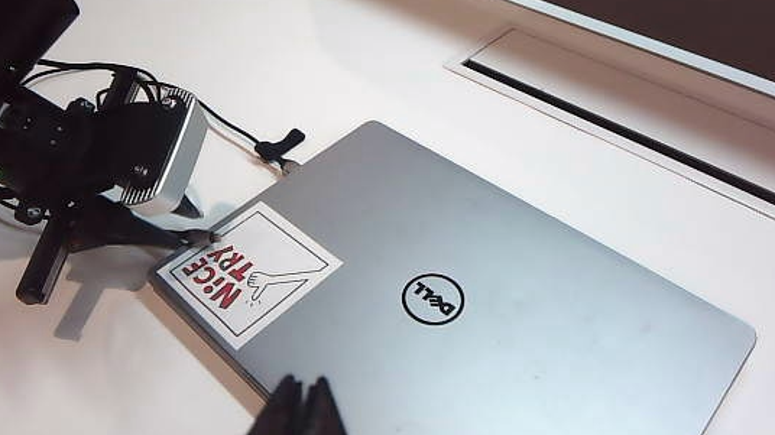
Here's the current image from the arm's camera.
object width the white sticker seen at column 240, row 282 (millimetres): 90
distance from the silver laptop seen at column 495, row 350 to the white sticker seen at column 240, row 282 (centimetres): 17.0
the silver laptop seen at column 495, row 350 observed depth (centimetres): 39.6
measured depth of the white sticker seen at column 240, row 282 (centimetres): 44.0
